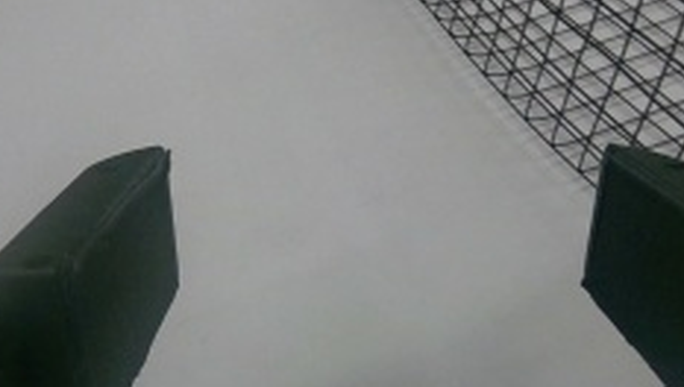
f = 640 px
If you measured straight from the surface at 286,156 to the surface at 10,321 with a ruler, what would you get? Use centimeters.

15.1 cm

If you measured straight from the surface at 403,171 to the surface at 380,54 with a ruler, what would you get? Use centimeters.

6.5 cm

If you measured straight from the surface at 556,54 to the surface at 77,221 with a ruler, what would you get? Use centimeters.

20.7 cm

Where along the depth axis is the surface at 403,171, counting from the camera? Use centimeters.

21.1 cm

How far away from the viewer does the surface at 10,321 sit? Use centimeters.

7.3 cm

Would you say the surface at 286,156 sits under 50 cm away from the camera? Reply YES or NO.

YES

